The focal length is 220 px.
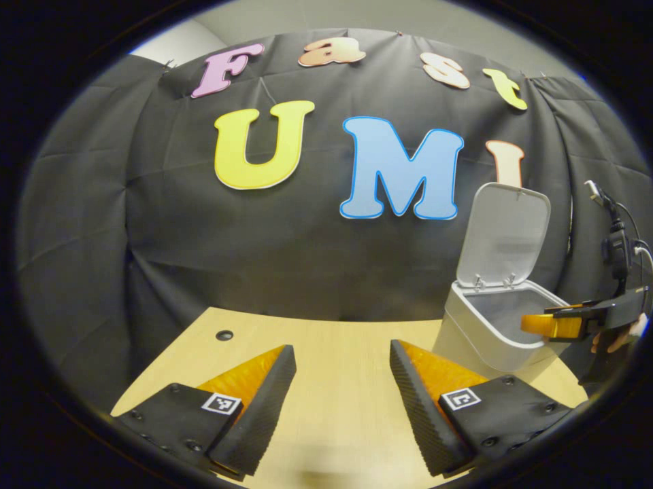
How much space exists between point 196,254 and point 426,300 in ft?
2.595

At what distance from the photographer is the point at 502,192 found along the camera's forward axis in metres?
0.267

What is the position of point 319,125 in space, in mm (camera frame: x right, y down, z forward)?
(-25, -385, 533)

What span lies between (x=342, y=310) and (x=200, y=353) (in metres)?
0.477

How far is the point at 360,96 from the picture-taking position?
1.651ft

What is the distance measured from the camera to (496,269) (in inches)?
12.44

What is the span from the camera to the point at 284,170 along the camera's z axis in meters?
0.564

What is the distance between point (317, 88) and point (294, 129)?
183 mm

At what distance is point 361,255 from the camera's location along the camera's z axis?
0.620 metres

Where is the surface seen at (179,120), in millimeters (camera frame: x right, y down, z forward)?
(-550, -515, 530)

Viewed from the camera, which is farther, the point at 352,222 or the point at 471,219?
the point at 352,222

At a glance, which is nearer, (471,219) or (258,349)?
(471,219)

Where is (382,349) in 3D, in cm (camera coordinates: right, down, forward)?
(16.1, 35.2, 55.6)

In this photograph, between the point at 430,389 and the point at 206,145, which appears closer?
the point at 430,389

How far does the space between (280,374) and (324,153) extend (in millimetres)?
583

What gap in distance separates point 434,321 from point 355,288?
0.345 metres

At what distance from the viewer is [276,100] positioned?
1.691 ft

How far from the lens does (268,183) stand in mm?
574

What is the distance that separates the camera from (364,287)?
64.5cm

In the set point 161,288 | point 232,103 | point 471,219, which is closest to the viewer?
point 471,219

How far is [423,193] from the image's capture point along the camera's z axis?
21.84 inches

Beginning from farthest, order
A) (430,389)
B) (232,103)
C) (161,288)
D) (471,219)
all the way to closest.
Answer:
1. (161,288)
2. (232,103)
3. (471,219)
4. (430,389)

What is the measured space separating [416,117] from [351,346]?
2.644 feet
